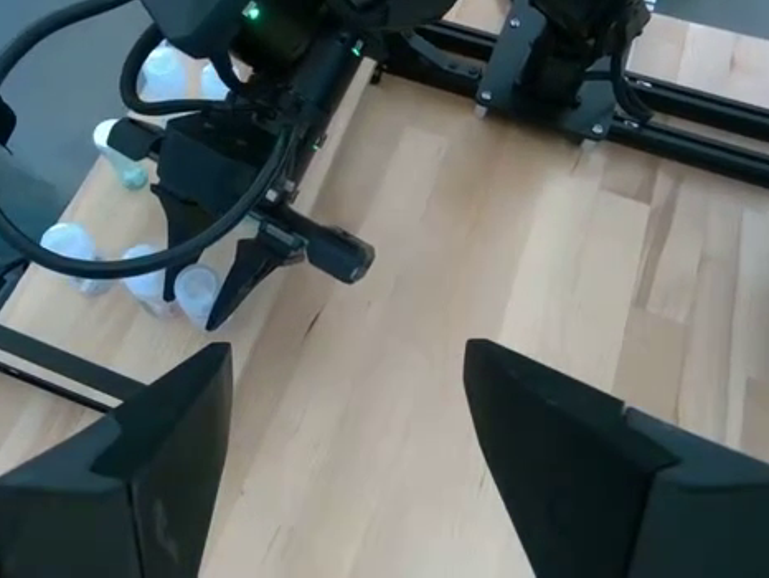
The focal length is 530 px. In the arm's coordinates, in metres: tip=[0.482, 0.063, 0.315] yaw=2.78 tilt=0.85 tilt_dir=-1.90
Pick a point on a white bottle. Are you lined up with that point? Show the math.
White bottle: at (198, 283)
Spot straight below the gripper: (340, 506)
Gap right in the image ≈ -0.094 m
Gap up in the image ≈ 0.129 m
Image right, in the arm's axes = (cos(yaw), sin(yaw)) = (cos(2.78), sin(2.78)) = (-0.935, 0.354)
Image up, in the arm's axes = (-sin(yaw), cos(yaw)) = (-0.354, -0.935)
Move = gap right * image right + gap up * image up = -0.094 * (-0.935, 0.354) + 0.129 * (-0.354, -0.935) = (0.042, -0.154) m
New position = tip + move = (0.482, 0.063) + (0.042, -0.154) = (0.524, -0.091) m
Length of the move = sqrt(0.042^2 + (-0.154)^2) = 0.160 m
Lined up (within 0.02 m)? 0.160 >= 0.02, so no
